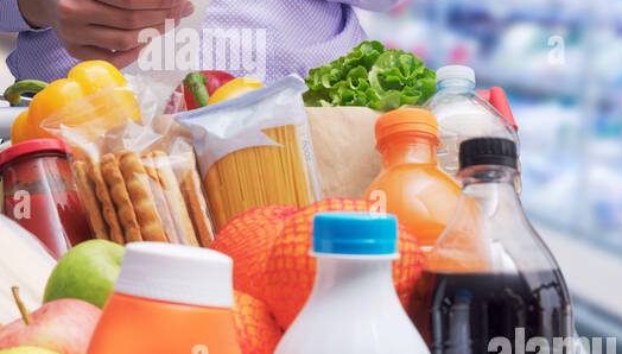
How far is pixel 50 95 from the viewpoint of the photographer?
3.98 feet

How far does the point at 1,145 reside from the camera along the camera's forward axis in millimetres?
1484

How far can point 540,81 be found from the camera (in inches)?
270

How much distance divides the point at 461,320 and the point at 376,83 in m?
0.45

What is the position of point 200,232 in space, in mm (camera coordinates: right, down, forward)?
(-99, 49, 1166)

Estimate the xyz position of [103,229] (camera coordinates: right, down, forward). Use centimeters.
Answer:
(-18, 5, 116)

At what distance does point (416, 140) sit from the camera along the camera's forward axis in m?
1.07

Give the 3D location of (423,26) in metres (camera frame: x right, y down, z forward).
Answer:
(0.68, -0.92, 8.01)

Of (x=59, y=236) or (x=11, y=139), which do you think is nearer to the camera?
(x=59, y=236)

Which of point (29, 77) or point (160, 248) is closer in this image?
point (160, 248)

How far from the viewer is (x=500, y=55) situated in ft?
23.6

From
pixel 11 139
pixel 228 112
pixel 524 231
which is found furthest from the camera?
pixel 11 139

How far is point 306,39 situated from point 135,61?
0.37 meters

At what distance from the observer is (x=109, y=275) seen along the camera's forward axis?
1.01m

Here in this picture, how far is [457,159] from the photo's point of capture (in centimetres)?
114

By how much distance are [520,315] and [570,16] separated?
5.70 m

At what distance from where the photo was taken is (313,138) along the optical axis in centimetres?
122

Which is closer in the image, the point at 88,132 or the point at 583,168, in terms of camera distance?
the point at 88,132

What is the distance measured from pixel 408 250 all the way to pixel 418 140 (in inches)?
6.4

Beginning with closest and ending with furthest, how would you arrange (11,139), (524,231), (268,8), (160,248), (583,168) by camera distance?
(160,248) < (524,231) < (11,139) < (268,8) < (583,168)

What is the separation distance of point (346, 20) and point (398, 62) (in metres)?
0.50

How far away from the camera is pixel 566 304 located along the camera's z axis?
2.98 ft

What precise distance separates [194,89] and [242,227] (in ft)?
1.11
